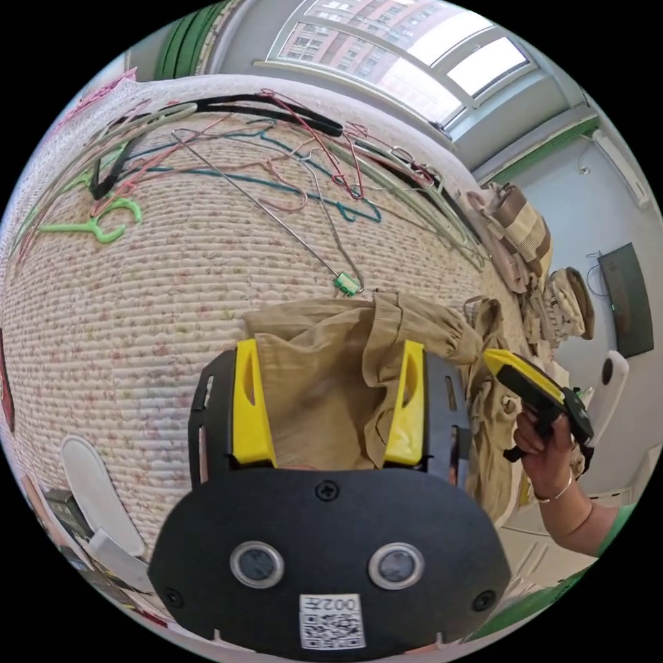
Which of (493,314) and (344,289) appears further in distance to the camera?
(493,314)

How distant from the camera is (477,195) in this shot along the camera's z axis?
41.7cm

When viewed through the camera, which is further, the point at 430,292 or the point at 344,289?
the point at 430,292

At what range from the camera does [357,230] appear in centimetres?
25.6

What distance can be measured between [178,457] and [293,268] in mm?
216

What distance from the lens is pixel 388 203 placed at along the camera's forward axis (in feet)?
1.010

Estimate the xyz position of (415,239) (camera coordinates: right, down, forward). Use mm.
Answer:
(152, -168, 313)

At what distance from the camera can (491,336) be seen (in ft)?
0.922

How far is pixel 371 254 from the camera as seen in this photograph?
0.256 metres

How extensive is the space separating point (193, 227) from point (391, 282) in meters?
0.255

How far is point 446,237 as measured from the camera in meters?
0.357

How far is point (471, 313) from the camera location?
32.1 centimetres

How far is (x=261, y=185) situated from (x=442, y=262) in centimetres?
34.0

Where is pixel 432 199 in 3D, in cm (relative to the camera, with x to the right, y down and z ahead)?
(23.2, -30.6, 35.5)

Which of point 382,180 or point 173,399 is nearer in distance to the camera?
point 173,399

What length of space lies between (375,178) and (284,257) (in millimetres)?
275

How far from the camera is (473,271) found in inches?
15.20

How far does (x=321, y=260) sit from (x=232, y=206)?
12.6cm

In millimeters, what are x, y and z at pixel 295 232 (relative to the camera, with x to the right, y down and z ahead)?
(-43, -117, 212)

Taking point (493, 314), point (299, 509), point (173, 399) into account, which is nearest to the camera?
point (299, 509)

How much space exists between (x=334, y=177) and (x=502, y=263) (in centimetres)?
55.9

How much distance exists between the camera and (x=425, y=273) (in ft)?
0.983

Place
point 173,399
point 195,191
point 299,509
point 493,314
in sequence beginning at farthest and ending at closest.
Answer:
point 493,314, point 195,191, point 173,399, point 299,509
